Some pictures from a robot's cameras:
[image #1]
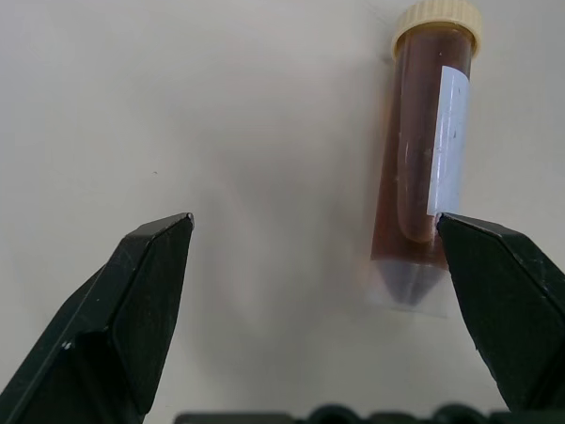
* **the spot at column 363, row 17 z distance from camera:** 165 mm.
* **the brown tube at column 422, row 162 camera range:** 122 mm.
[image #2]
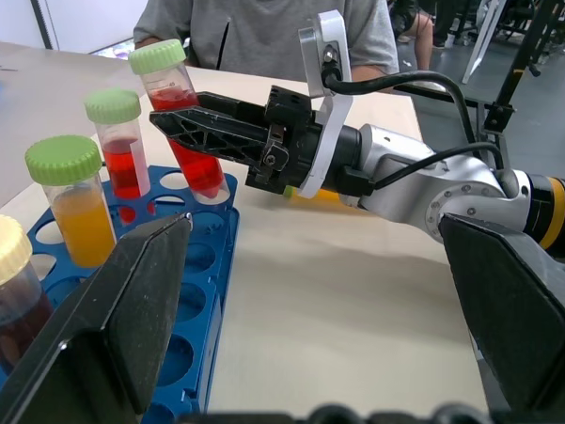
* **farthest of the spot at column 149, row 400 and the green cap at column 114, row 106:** The green cap at column 114, row 106.
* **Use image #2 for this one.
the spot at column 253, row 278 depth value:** 280 mm.
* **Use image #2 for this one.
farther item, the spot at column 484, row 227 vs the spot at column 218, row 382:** The spot at column 218, row 382.
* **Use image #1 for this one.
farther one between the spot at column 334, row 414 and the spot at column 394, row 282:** The spot at column 394, row 282.
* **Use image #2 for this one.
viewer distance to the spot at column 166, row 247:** 84 mm.
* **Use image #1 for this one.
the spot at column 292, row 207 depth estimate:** 146 mm.
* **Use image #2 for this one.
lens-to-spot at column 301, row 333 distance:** 246 mm.
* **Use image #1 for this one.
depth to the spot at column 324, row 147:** 152 mm.
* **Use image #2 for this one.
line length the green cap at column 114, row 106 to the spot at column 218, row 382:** 182 mm.
